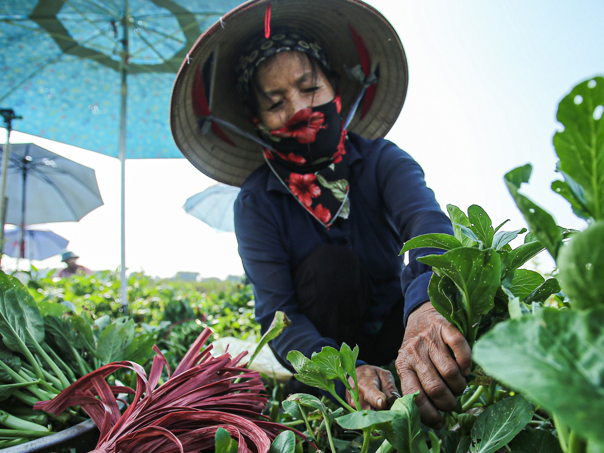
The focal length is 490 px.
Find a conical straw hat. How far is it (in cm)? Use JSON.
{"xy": [335, 47], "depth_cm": 92.4}
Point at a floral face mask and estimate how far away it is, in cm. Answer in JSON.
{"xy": [311, 159], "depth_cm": 77.5}
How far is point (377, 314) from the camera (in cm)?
79.7
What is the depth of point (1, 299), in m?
0.490
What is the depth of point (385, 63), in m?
0.895
